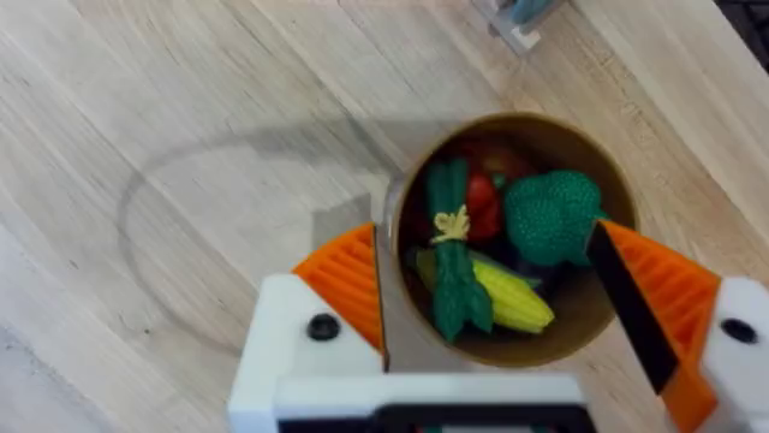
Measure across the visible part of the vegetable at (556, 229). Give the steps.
True size ≈ 5.1 cm
Edge pixels: (556, 171), (556, 264)
Apparent size = 264 − 171 = 93 px
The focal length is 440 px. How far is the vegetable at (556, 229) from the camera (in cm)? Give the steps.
Distance from the camera = focal length × true size ÷ apparent size = 440 × 5.1 ÷ 93 = 24.1 cm
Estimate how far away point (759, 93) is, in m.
0.35
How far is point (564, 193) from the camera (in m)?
0.23
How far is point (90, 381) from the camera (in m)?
0.31
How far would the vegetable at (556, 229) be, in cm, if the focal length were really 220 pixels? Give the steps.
Distance from the camera = focal length × true size ÷ apparent size = 220 × 5.1 ÷ 93 = 12.1 cm
